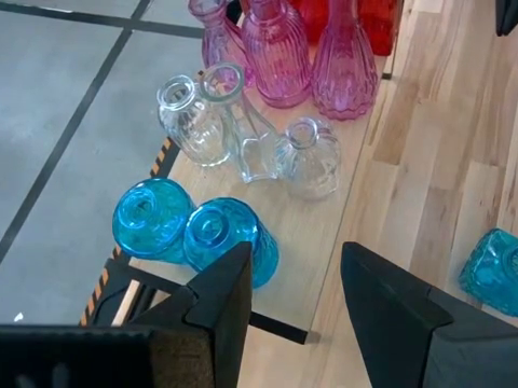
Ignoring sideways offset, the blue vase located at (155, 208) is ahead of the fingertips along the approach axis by sixteen centimetres.
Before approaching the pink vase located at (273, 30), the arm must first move one centimetre left and nine centimetres up.
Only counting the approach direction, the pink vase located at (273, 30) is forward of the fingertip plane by twenty-five centimetres.
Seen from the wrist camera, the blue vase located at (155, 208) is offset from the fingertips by ten centimetres left.
